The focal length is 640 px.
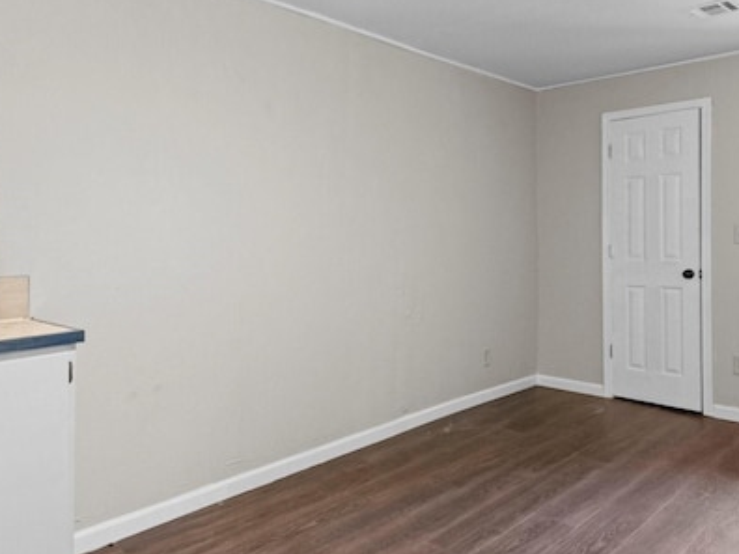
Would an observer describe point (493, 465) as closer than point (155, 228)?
No

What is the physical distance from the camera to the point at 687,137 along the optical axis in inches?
168

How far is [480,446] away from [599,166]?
232cm

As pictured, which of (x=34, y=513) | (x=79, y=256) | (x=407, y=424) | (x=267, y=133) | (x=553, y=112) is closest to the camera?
(x=34, y=513)

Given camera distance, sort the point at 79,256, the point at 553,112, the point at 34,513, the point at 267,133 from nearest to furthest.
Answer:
the point at 34,513 < the point at 79,256 < the point at 267,133 < the point at 553,112

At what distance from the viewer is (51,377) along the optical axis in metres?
2.14

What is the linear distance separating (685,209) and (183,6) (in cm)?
343

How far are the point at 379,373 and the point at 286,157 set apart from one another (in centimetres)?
143

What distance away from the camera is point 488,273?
471 cm

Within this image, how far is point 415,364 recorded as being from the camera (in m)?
4.16

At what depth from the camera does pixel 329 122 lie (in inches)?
139

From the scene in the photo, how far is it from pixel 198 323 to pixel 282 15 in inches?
63.5

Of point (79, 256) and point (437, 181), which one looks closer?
point (79, 256)

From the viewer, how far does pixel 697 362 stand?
434cm

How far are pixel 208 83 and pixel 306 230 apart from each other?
910 mm

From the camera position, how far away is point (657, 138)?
14.5 feet

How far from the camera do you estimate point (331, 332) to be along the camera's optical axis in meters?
3.61

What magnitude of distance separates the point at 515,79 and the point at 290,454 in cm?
316

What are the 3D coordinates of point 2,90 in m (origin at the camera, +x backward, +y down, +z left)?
(-2.39, -0.69, 1.36)

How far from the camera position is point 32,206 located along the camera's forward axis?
247cm

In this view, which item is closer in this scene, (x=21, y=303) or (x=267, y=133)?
(x=21, y=303)

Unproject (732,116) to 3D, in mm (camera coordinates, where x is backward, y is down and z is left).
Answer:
(-4069, -1048, -2370)

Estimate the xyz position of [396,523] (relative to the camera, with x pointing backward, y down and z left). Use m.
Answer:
(-2.87, 1.07, -0.12)
